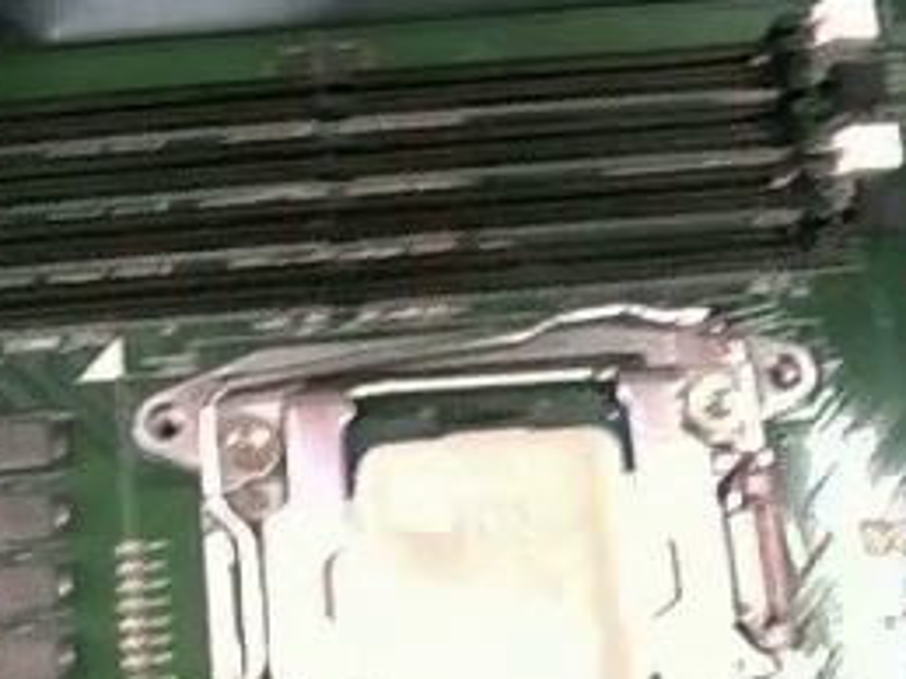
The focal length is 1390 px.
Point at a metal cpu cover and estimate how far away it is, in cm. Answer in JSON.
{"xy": [505, 596], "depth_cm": 19.7}
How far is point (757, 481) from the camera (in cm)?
20.2
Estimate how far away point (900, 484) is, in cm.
20.8
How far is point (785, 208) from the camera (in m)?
0.216
